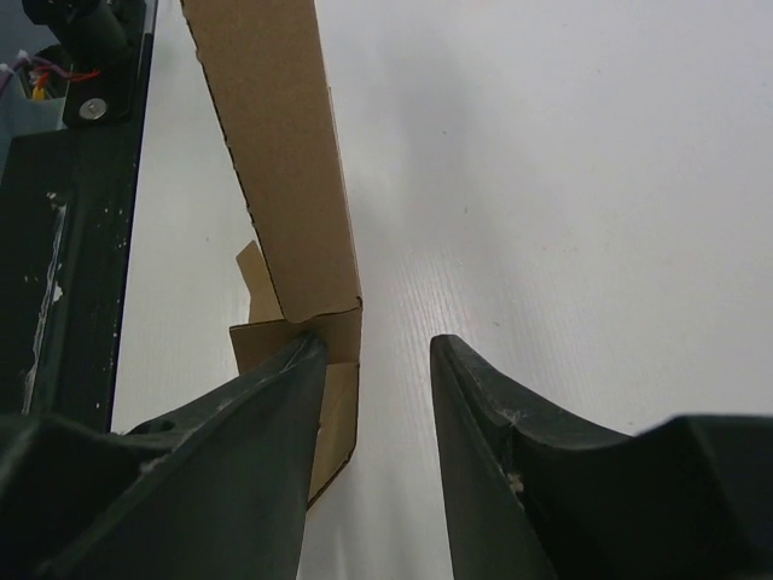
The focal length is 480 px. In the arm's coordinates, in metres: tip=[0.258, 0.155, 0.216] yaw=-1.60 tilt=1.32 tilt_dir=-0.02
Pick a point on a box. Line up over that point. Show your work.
Box: pixel (259, 47)
Spot straight below the gripper: (394, 440)
Gap right in the image ~ -0.017 m
Gap up in the image ~ 0.031 m
Image right, in the arm's axes = (cos(yaw), sin(yaw)) = (cos(-1.60), sin(-1.60)) = (-0.029, -1.000)
Image up, in the arm's axes = (-sin(yaw), cos(yaw)) = (1.000, -0.029)
Move = gap right * image right + gap up * image up = -0.017 * (-0.029, -1.000) + 0.031 * (1.000, -0.029) = (0.031, 0.016) m
New position = tip + move = (0.258, 0.155) + (0.031, 0.016) = (0.289, 0.171) m
Distance to move = sqrt(0.031**2 + 0.016**2) = 0.035 m
Lined up before the move (within 0.02 m)? 0.035 >= 0.02, so no
